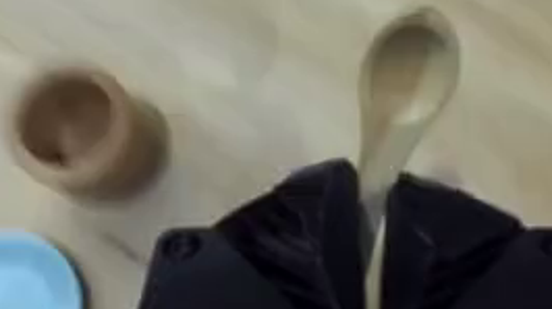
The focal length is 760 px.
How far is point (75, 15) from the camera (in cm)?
42.6
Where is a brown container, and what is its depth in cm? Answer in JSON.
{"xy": [88, 129], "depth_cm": 37.6}
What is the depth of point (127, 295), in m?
0.39
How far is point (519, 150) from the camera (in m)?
0.43
